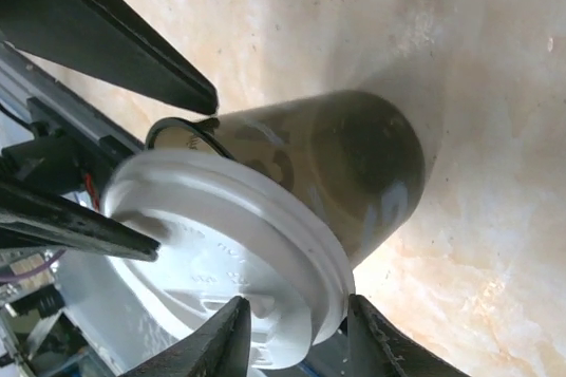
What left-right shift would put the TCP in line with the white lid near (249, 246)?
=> 0.013 m to the left
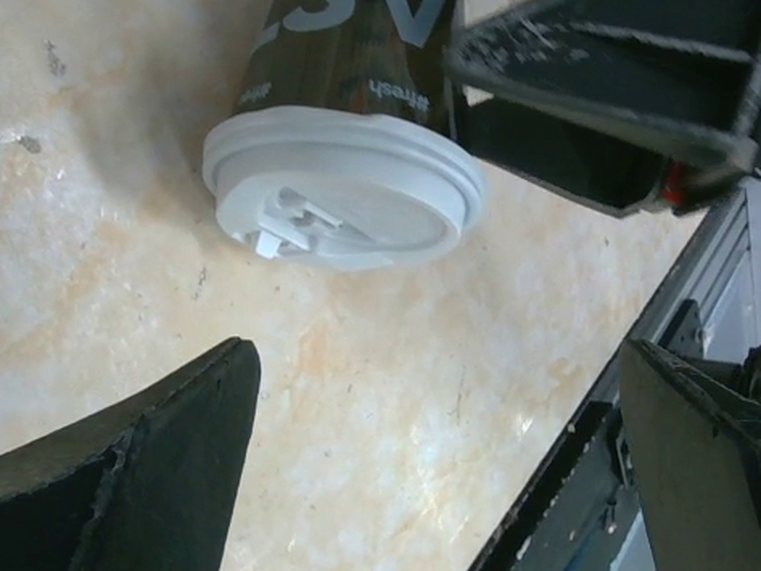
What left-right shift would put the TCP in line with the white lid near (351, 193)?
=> 0.025 m to the left
